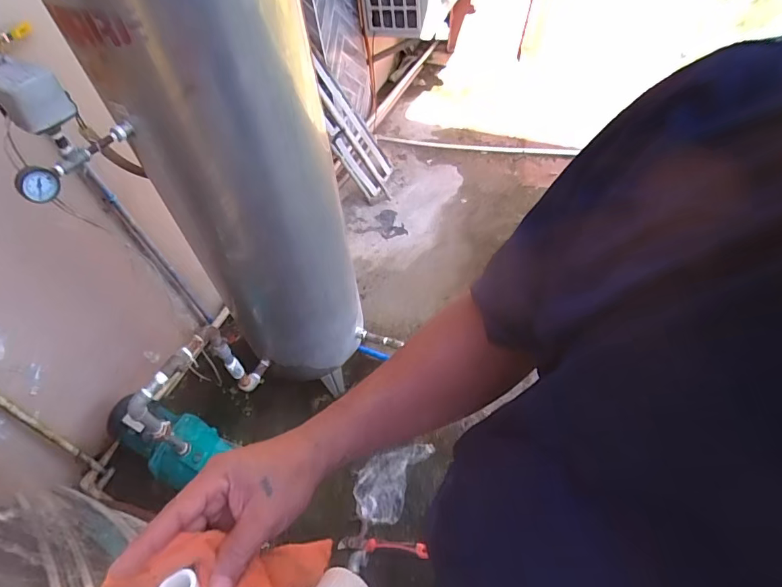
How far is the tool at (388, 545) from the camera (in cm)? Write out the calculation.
Edges: (339, 541), (428, 552)
Actual size across the view ~ 24.0 cm
Size in the image = sqrt((428 - 339)**2 + (552 - 541)**2) = 90 px
Focal length ~ 450 px
Distance = focal length * actual size / size in the image = 450 * 24.0 / 90 = 120.0 cm
